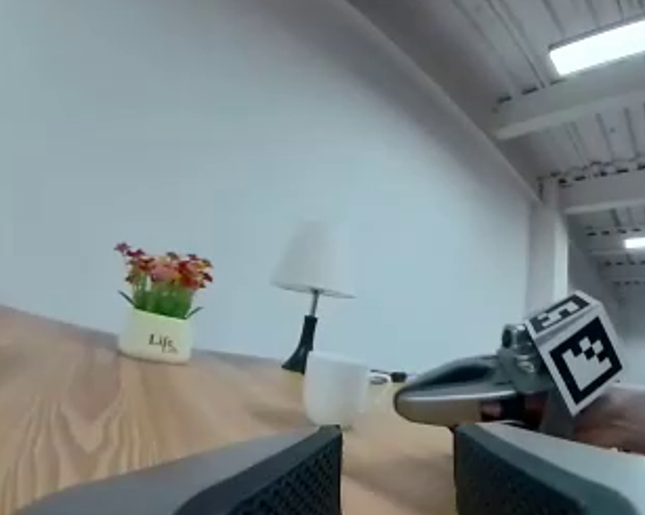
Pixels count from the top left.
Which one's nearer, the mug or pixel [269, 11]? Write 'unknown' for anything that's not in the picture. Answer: The mug
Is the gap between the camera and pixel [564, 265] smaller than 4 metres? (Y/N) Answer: Y
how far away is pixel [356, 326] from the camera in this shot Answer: Around 1.57 metres
